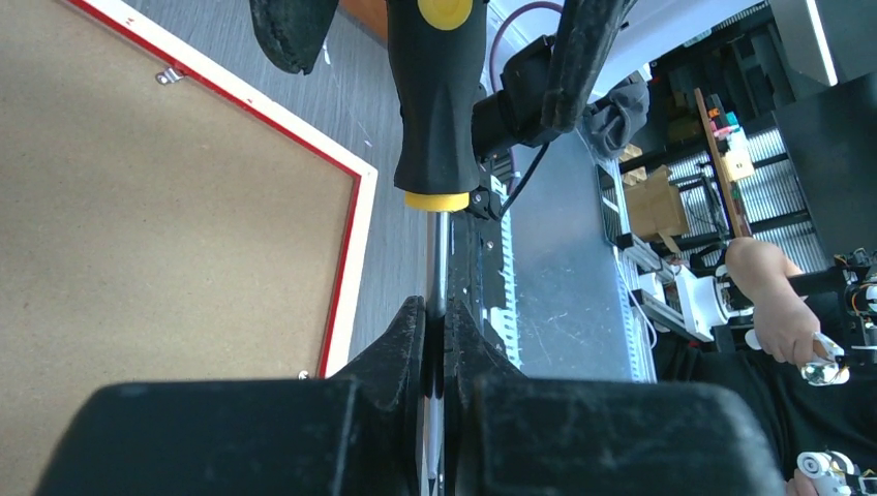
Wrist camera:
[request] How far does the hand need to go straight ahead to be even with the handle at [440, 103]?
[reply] 0.8cm.
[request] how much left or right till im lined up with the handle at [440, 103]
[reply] 0.3cm right.
